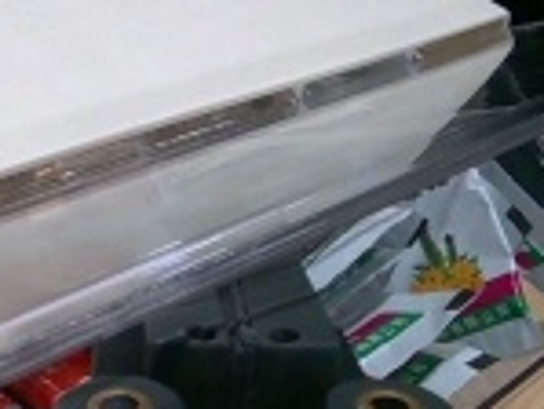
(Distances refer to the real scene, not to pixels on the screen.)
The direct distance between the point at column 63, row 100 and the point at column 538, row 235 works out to 5.8 inches.
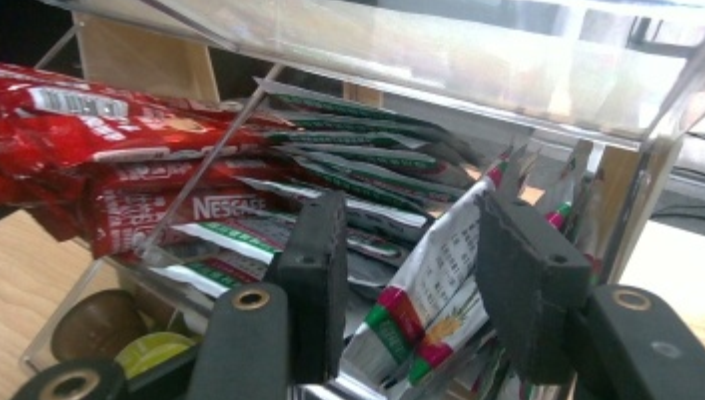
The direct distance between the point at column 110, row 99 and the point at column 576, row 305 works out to 7.1 inches.
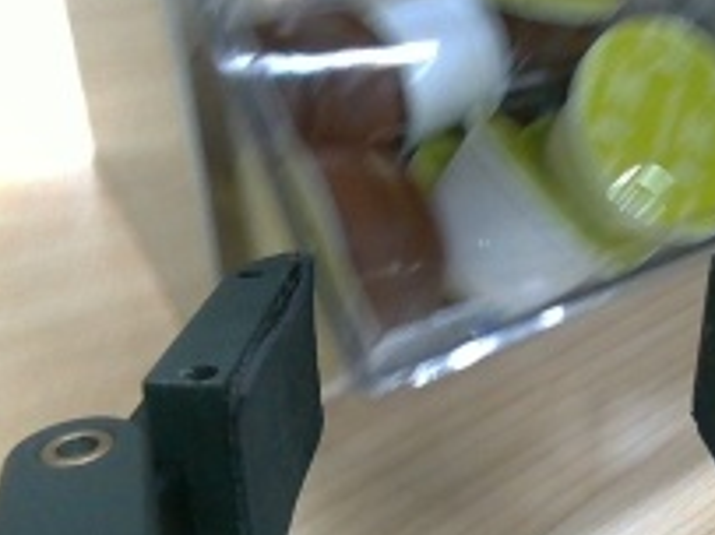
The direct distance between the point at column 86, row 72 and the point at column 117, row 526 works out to 7.9 inches.
